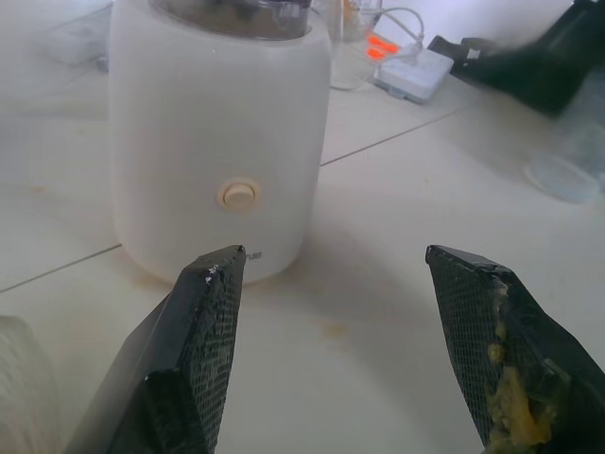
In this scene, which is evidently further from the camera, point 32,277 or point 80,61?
point 80,61

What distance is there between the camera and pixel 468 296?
7.9 cm

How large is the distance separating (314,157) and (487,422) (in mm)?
165

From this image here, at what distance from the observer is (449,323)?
0.294ft

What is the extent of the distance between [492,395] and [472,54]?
704mm

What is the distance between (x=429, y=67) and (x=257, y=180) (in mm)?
497

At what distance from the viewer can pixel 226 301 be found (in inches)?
3.20

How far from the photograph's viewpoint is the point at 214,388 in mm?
70

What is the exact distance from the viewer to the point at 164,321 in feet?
0.210

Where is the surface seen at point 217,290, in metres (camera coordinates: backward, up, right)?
(-0.075, -0.013, -0.016)

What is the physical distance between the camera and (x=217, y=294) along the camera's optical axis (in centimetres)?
7.5

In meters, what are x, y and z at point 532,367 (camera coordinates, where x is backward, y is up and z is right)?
(-0.060, -0.023, 0.038)

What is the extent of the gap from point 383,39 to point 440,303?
0.685 metres

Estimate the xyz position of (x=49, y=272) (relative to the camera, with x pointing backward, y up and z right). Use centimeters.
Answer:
(-21.4, -2.6, -14.4)

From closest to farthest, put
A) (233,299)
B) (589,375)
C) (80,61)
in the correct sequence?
(589,375), (233,299), (80,61)

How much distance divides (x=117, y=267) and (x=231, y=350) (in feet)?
0.560

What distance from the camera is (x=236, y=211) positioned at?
19.5 cm

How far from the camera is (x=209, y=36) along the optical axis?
0.153m

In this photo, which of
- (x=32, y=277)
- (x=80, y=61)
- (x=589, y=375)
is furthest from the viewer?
(x=80, y=61)

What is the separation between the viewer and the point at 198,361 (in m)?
0.063

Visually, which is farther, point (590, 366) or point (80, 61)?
point (80, 61)

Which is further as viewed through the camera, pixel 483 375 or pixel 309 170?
pixel 309 170

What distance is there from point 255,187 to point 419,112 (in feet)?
1.284
